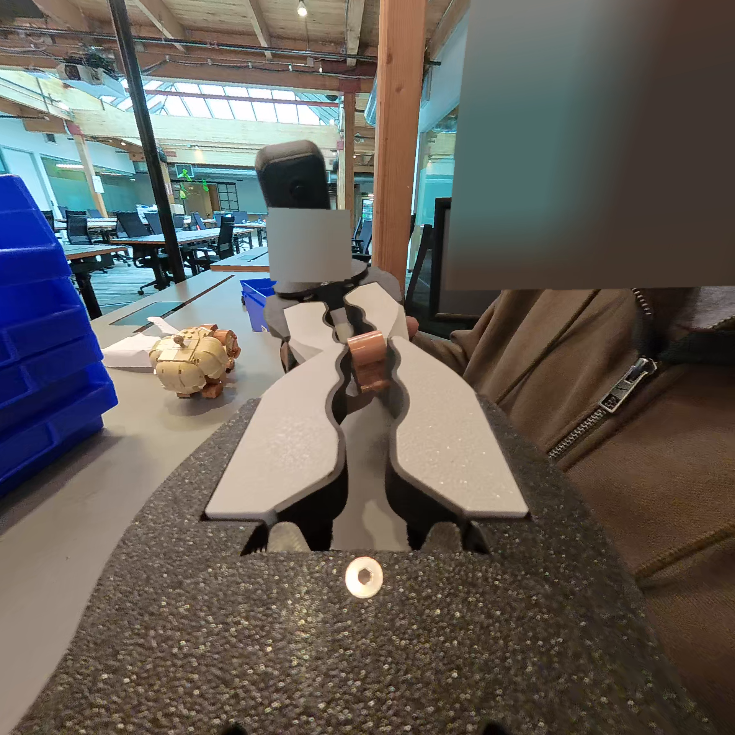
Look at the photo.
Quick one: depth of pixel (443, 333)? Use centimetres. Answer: 133.4 cm
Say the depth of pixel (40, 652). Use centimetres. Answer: 15.9 cm
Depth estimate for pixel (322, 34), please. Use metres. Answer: 4.522 m
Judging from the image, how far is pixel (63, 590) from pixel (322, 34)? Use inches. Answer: 261.7 in
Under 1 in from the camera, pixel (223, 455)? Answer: no
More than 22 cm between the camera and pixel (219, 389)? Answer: yes
